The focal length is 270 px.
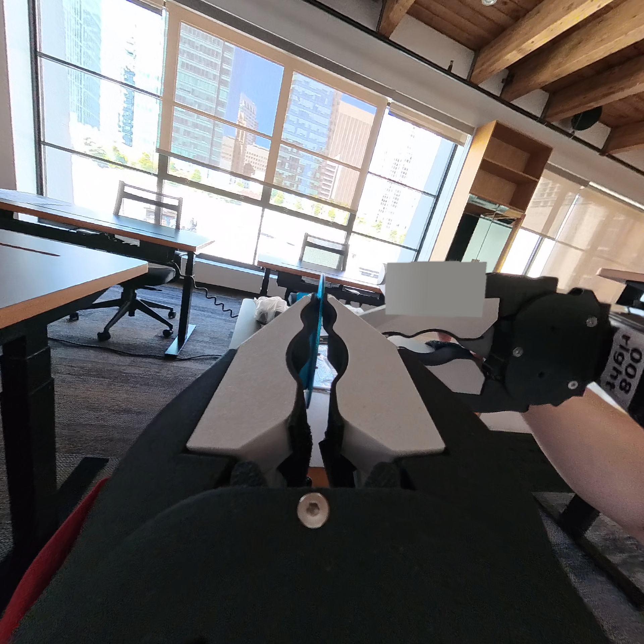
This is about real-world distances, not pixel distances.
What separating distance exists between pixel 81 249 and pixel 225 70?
344.2 centimetres

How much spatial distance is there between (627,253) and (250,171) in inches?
256.97

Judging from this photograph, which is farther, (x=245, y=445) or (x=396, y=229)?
(x=396, y=229)

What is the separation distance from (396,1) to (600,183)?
3.992 metres

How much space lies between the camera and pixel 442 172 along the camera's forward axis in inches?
153.97

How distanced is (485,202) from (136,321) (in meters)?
4.116

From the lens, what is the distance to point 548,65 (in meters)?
2.842

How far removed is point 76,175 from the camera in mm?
3126

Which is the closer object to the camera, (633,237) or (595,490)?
(595,490)

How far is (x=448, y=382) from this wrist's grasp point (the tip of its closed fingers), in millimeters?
98

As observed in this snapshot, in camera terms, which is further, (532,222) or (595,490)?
(532,222)

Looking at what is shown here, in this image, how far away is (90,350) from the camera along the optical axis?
1.627 m

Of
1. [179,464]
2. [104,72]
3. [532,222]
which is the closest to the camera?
[179,464]

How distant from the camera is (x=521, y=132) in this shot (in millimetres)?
3311

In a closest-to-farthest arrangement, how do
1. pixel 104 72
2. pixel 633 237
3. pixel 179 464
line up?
pixel 179 464 → pixel 104 72 → pixel 633 237

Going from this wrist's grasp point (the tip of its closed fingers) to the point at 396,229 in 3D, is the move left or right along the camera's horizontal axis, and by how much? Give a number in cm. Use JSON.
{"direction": "right", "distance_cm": 113.7}

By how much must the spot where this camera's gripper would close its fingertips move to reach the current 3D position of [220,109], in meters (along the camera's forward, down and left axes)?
(2.999, -2.468, 1.183)

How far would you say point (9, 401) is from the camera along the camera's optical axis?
56.7cm

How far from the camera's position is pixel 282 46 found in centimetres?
283.4

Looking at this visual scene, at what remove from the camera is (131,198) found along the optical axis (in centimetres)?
203.3

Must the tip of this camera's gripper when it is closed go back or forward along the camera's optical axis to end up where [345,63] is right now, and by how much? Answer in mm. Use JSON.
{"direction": "forward", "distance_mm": 2828}

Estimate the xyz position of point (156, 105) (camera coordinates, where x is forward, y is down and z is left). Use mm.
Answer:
(3036, -2437, 1860)

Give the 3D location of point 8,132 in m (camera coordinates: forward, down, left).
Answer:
(2.611, -1.827, 3.026)

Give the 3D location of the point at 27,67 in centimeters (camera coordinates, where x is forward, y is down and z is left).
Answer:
(266.7, -251.5, 290.6)

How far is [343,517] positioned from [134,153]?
4.288 m

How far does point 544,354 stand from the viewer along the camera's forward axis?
6.30 inches

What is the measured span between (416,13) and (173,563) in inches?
177.60
